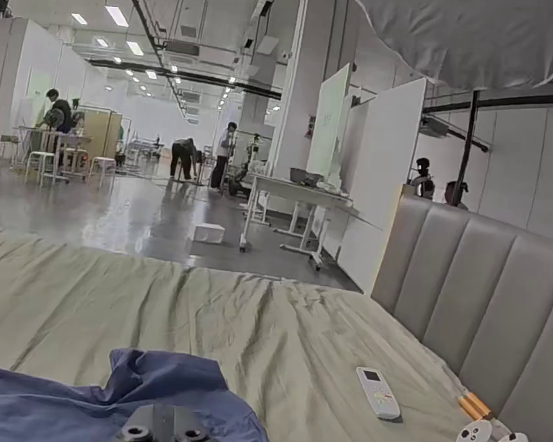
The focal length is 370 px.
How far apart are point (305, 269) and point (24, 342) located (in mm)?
3090

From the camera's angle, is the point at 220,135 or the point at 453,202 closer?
the point at 453,202

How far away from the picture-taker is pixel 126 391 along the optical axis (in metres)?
0.390

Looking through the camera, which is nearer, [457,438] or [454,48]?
[457,438]

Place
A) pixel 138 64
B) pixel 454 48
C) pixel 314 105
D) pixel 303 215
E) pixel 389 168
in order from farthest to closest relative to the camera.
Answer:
pixel 138 64 > pixel 314 105 > pixel 303 215 > pixel 389 168 > pixel 454 48

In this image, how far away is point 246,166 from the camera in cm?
723.0

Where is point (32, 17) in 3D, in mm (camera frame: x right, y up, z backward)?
(-4786, 4608, -5806)

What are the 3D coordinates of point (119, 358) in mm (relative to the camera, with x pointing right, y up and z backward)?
(-197, -181, -419)

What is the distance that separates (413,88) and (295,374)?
9.081 ft

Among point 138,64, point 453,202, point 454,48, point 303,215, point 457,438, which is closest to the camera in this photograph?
point 457,438

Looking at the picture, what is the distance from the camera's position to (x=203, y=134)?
726.8 centimetres

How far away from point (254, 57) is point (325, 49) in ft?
6.534

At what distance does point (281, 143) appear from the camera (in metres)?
6.071

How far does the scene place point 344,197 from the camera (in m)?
3.619

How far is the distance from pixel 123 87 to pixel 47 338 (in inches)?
294.54

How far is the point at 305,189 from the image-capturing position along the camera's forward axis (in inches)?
139.70

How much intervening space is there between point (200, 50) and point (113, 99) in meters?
2.243

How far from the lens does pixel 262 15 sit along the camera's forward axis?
6.942 meters

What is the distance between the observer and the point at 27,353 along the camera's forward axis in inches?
15.92

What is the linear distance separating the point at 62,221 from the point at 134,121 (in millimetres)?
4478

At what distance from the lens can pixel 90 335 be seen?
0.510 metres

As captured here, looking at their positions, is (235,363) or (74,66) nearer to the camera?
(235,363)

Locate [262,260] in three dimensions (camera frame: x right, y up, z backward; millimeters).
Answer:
(-122, -357, -3329)
